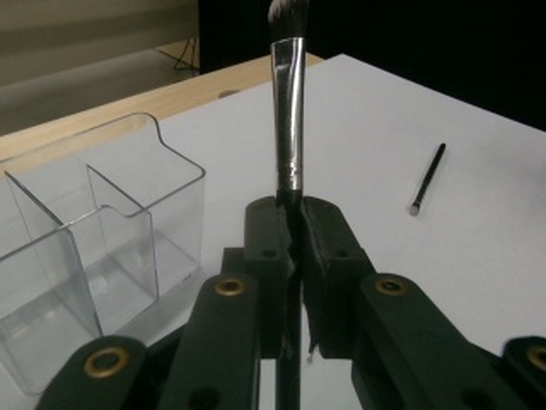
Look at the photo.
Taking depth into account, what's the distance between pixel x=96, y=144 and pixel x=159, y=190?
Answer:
48 mm
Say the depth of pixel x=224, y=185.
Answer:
340 mm
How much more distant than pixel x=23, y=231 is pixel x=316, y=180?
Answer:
182 mm
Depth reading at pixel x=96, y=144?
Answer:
207 mm
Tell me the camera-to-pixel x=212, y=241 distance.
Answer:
287 mm
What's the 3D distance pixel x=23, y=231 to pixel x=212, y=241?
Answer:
131 mm
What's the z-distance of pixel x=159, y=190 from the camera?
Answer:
237 mm
